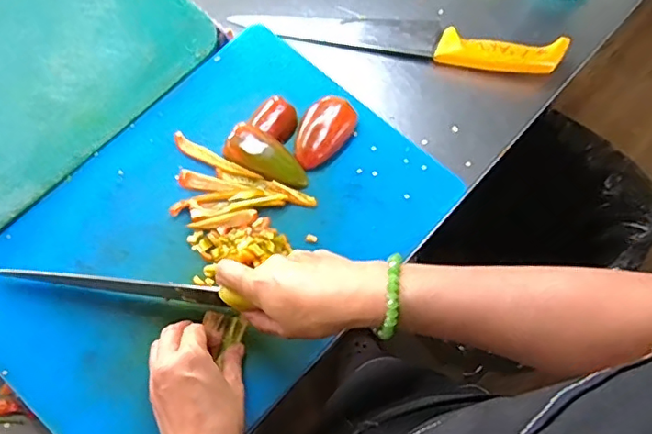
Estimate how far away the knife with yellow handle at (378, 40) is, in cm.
62.2
